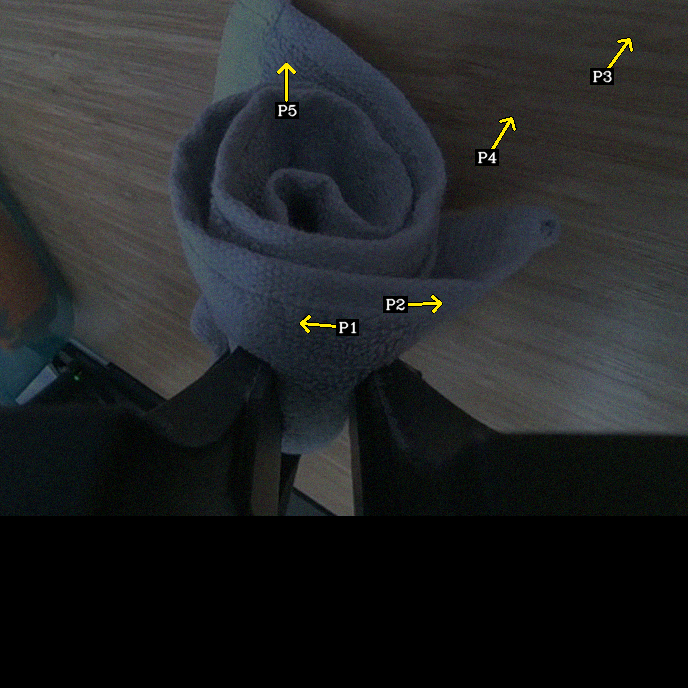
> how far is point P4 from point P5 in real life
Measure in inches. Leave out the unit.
2.2
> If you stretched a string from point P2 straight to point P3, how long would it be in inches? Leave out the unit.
2.2
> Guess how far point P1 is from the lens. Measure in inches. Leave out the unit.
3.9
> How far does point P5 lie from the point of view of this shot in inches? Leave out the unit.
5.2
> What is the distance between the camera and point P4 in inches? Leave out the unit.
4.5
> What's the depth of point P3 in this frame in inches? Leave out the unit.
3.7
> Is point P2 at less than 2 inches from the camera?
no
